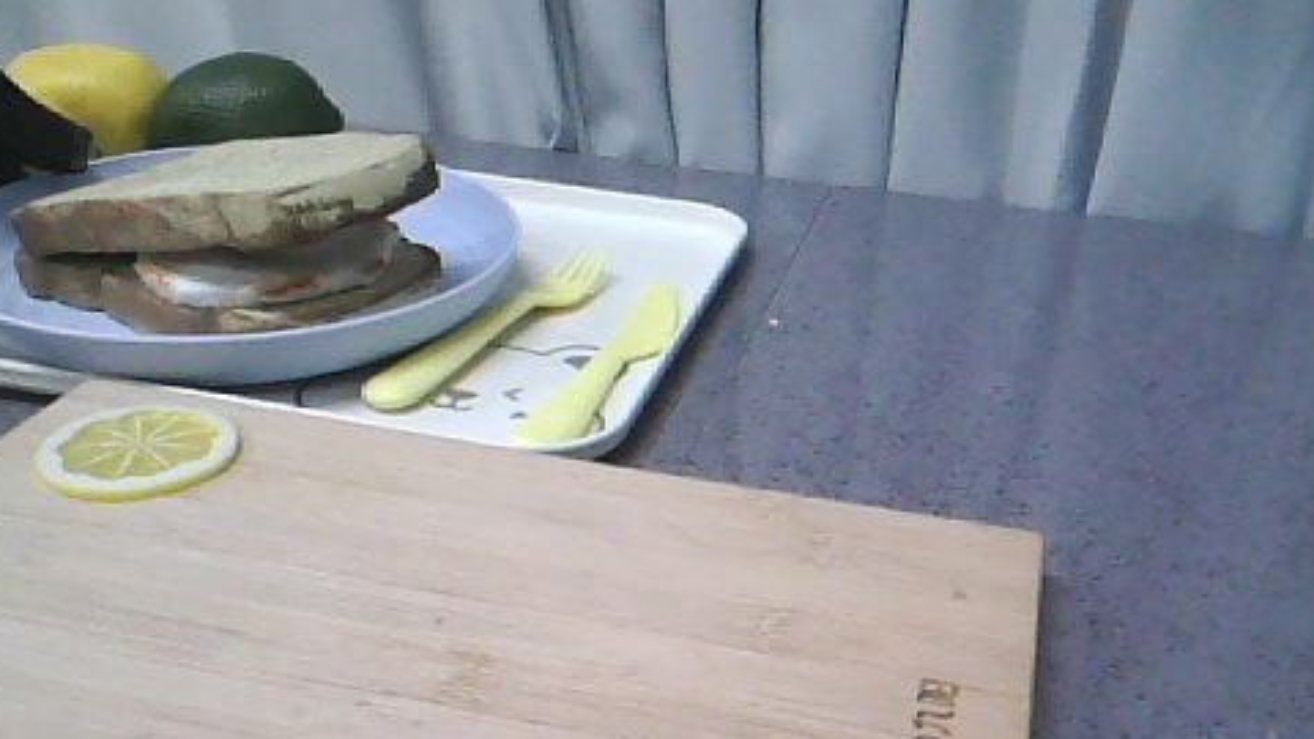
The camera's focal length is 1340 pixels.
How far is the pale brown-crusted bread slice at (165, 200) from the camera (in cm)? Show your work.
True size: about 16.5 cm
Edges: (11, 213), (437, 179)
Apparent size = sqrt((437 - 11)^2 + (213 - 179)^2) = 427 px
Distance from the camera = focal length * true size / apparent size = 1340 * 16.5 / 427 = 51.8 cm
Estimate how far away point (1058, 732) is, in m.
0.363
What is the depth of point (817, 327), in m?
0.587
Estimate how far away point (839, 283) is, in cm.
63.1
